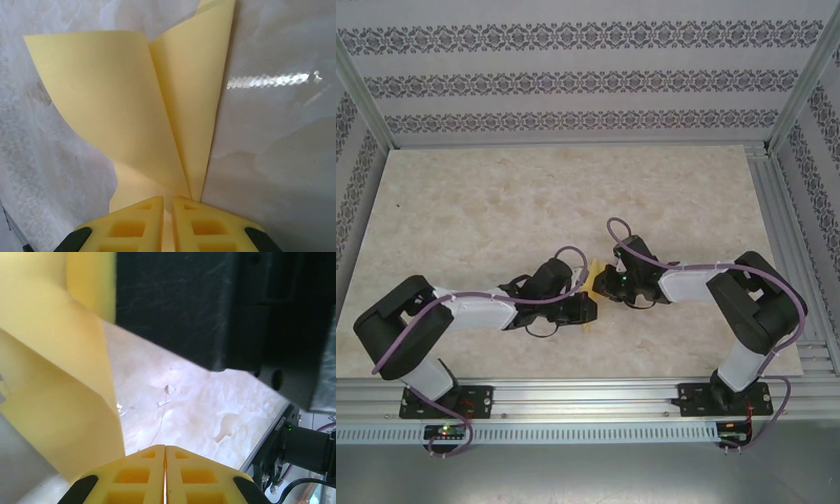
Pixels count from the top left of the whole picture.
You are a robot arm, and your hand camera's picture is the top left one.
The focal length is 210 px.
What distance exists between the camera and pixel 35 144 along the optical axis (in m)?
0.215

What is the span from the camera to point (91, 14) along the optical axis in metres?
0.100

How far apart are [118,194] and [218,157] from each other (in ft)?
0.223

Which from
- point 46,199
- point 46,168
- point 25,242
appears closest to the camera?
point 46,168

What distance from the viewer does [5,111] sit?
26.9 cm

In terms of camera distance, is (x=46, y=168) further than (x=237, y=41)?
Yes

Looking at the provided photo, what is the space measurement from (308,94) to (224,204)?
46 mm

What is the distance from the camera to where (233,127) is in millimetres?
66

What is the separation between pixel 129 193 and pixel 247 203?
0.203 ft

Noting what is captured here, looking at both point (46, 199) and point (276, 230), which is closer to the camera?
point (276, 230)

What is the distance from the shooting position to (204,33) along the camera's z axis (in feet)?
0.202

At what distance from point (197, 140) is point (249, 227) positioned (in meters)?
0.032

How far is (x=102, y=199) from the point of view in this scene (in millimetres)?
141

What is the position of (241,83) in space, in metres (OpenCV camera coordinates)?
(0.022, -0.013, 0.061)

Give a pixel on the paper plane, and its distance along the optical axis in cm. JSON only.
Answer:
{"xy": [132, 94], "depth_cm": 7.6}

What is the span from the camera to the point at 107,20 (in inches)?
3.69

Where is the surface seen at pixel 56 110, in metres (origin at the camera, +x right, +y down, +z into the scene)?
(-0.084, -0.013, 0.155)

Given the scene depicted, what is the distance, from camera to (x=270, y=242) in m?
0.056
